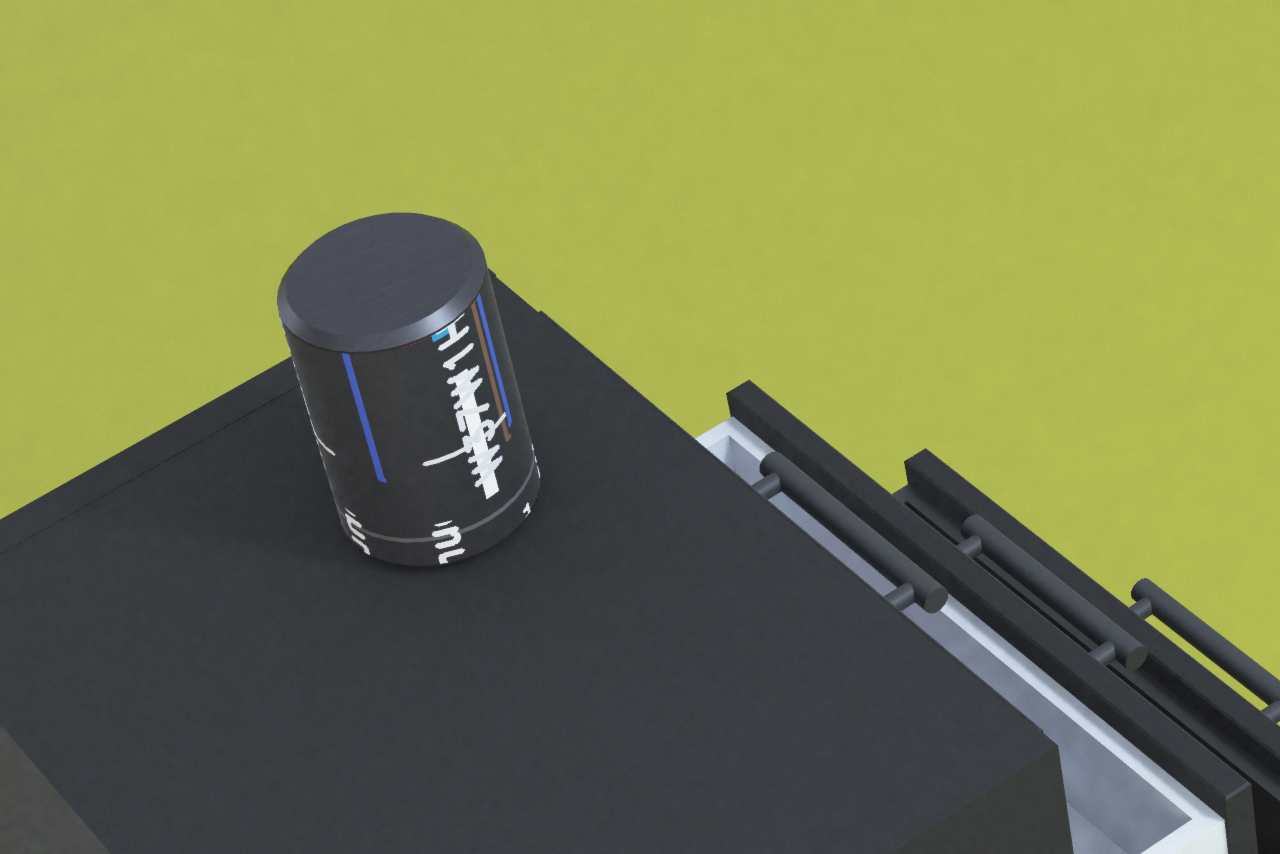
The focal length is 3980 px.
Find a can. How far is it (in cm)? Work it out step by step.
Pixel: (410, 388)
Edge pixels: (364, 217), (452, 563)
Size in pixels = sqrt((452 - 364)**2 + (563 - 217)**2) = 357 px
Actual size ~ 12.7 cm
Depth = focal length * actual size / size in pixels = 3980 * 12.7 / 357 = 141.6 cm
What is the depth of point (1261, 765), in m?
1.569
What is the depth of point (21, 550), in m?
1.467
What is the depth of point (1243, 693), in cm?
194.8
